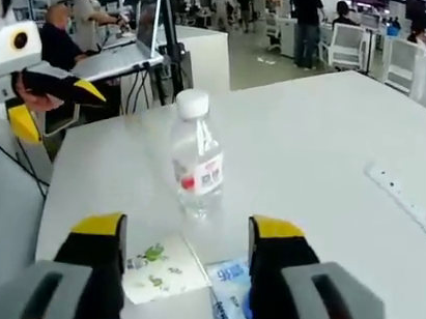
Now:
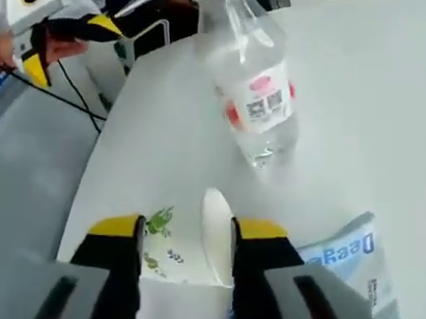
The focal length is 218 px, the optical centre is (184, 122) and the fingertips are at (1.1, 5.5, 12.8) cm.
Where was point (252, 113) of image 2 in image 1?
[203, 181]
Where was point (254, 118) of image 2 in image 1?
[204, 184]
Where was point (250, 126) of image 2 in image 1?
[199, 189]
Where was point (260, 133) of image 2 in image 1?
[203, 193]
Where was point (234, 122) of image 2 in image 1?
[188, 187]
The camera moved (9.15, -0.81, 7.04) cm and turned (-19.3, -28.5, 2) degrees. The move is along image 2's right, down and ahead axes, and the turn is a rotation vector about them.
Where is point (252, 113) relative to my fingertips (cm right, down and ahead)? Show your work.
Match in image 1: (203, 181)
Lens distortion: small
Corrected for the turn = (203, 181) rotated by (19.3, 28.5, -2) degrees = (327, 106)
Disparity in x = 327 - 252 = 75 px
Pixels from centre = 327 - 184 = 143 px
Depth = (focal length · move right - pixels from centre · move ahead) / disparity = (218 · 9.15 - 143 · 7.04) / 75 = (1994.7 - 1006.72) / 75 = 987.98 / 75 = 13.2 cm
Right of the camera = (x - centre x) · depth / focal length = (252 - 184) · 13.2 / 218 = 4.1 cm
Down from the camera = (y - centre y) · depth / focal length = (113 - 122) · 13.2 / 218 = -0.5 cm
From the fingertips = (right, down, depth) - fingertips = (4.1, -0.5, 13.2) - (1.1, 5.5, 12.8) = (3.0, -6.0, 0.4) cm
Between the fingers? no
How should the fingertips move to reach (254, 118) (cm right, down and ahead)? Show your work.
Match in image 1: (204, 184)
Lens distortion: small
Corrected for the turn = (204, 184) rotated by (19.3, 28.5, -2) degrees = (328, 109)
Disparity in x = 328 - 254 = 74 px
Pixels from centre = 328 - 184 = 144 px
Depth = (focal length · move right - pixels from centre · move ahead) / disparity = (218 · 9.15 - 144 · 7.04) / 74 = (1994.7 - 1013.76) / 74 = 980.94 / 74 = 13.3 cm
Right of the camera ≈ 4.4 cm
Down from the camera ≈ -0.2 cm
From the fingertips = (right, down, depth) - fingertips = (4.4, -0.2, 13.3) - (1.1, 5.5, 12.8) = (3.3, -5.7, 0.5) cm
Between the fingers? no
